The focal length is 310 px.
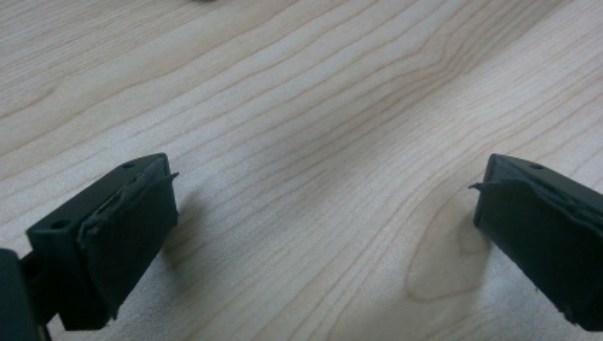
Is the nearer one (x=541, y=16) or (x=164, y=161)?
(x=164, y=161)

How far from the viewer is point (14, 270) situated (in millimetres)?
48

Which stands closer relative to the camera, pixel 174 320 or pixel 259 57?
pixel 174 320

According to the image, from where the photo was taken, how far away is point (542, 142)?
0.11 meters

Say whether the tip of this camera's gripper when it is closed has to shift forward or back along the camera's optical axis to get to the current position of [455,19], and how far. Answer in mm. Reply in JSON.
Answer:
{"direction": "forward", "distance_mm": 18}

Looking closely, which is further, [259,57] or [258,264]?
[259,57]

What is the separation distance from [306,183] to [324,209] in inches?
0.41

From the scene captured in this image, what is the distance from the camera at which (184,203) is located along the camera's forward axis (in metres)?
0.10

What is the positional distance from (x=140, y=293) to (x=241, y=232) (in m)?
0.03

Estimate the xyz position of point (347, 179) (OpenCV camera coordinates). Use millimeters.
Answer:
(15, 3, 103)

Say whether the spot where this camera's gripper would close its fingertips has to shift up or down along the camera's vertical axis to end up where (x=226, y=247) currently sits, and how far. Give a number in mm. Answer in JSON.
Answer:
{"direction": "down", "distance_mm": 22}

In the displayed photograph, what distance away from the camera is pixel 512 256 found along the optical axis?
0.07 m

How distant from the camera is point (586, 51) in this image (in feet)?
0.41

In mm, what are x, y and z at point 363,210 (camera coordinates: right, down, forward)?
(20, 13, 99)

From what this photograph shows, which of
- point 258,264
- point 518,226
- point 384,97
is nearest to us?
point 518,226

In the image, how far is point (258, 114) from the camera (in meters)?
0.11

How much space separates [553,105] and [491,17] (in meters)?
0.05

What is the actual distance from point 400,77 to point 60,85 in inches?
5.05

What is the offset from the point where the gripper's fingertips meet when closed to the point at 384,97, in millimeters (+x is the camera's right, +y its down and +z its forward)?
(21, -29, 3)

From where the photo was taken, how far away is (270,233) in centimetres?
9.6

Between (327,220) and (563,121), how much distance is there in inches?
3.75

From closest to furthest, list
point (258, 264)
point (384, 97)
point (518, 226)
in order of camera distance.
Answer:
point (518, 226), point (258, 264), point (384, 97)

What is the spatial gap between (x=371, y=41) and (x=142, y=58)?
91mm

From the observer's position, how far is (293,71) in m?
0.12

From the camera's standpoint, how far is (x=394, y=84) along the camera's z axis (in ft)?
0.38

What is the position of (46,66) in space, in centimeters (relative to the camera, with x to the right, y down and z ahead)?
(-9.8, -4.0, 11.7)

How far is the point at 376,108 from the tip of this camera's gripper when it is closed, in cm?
3.0
